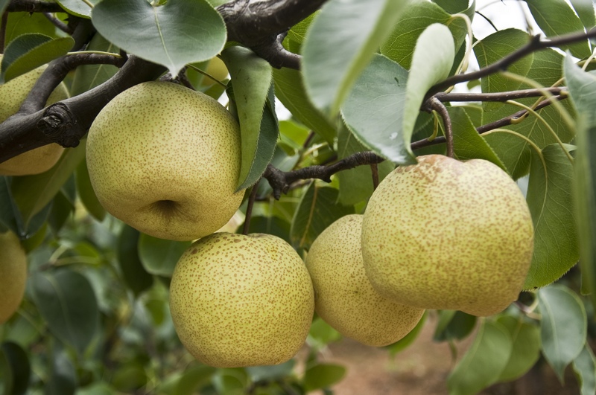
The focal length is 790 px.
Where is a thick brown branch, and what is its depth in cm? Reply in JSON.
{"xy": [315, 171], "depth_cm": 46.8}
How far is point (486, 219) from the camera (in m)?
0.360
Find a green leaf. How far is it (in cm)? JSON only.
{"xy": [550, 217], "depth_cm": 43.2}
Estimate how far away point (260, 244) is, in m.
0.443
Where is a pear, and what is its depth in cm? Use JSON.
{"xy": [448, 236], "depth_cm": 36.0}
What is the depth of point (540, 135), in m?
0.480
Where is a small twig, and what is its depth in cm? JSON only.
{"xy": [488, 126], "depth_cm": 44.6}
